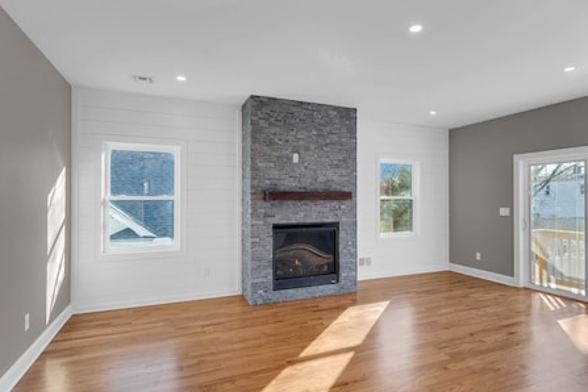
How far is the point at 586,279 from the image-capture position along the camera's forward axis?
4491 millimetres

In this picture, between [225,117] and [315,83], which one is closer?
[315,83]

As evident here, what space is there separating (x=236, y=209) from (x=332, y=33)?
9.48ft

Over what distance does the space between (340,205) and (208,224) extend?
180 cm

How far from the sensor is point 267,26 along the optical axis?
2823mm

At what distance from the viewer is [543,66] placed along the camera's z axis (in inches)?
135

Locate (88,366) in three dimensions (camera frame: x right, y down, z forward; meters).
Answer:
(-1.63, 1.37, 3.12)

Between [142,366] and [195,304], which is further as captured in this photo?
[195,304]

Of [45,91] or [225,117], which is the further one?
[225,117]

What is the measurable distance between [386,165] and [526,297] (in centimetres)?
284

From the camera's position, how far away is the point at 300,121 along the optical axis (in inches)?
193

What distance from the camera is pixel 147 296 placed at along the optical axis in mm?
4782

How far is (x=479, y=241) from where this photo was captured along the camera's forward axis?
19.6 ft

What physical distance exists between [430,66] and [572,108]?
99.3 inches

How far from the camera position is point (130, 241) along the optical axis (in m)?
4.82

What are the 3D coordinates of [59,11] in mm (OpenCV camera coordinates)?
(-1642, -1311, 2730)

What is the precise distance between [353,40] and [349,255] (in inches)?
121

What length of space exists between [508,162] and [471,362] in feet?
12.0

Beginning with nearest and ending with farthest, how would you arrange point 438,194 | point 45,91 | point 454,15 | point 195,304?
point 454,15, point 45,91, point 195,304, point 438,194

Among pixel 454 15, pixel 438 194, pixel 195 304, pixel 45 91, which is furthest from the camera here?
pixel 438 194

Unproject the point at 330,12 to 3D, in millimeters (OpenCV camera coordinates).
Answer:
(271, -1302, 2583)

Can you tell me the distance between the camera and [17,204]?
296 cm

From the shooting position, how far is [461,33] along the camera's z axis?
2.81m
